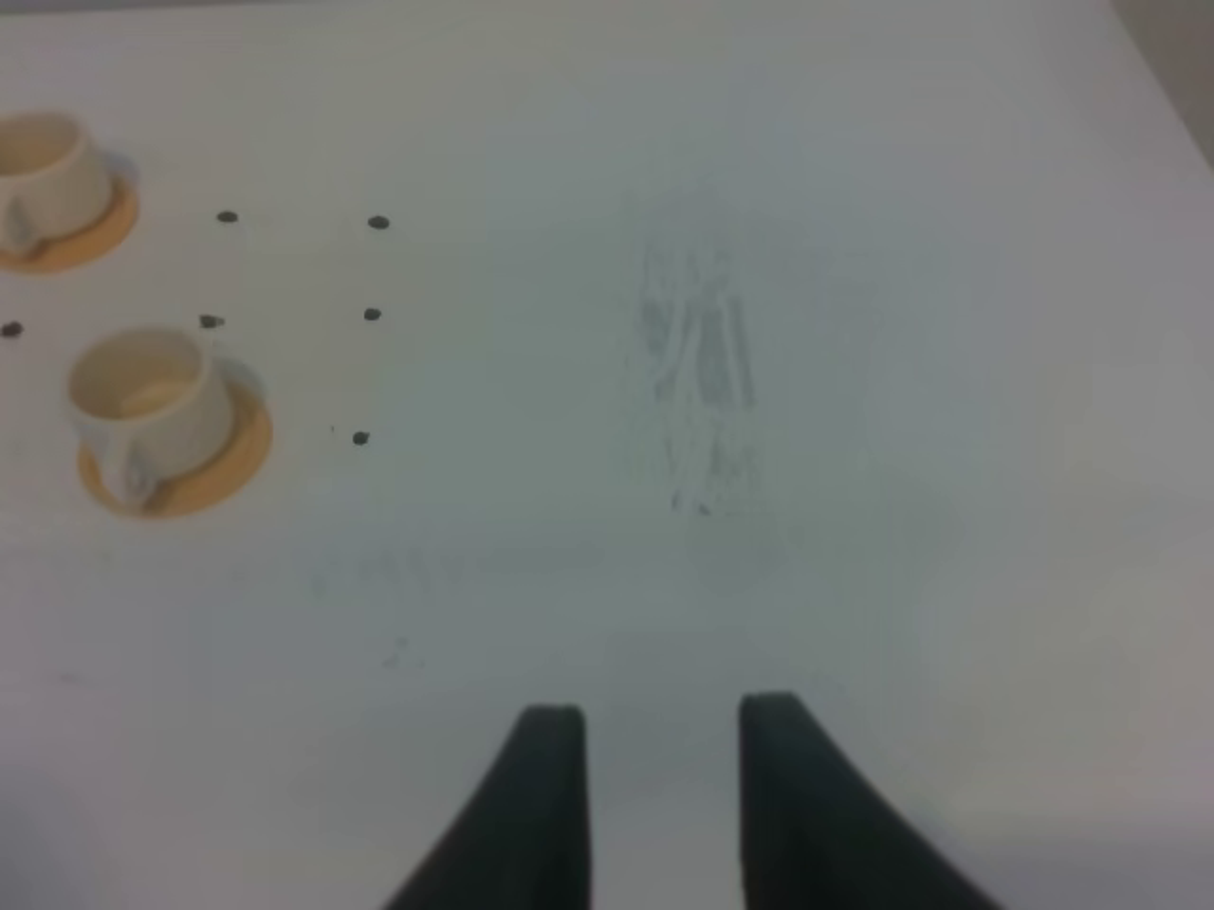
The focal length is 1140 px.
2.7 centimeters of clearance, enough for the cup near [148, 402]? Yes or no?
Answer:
no
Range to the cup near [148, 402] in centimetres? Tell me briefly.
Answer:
Approximately 45.9 centimeters.
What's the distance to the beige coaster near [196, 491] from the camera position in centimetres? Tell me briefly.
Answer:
The depth is 44.2 centimeters.
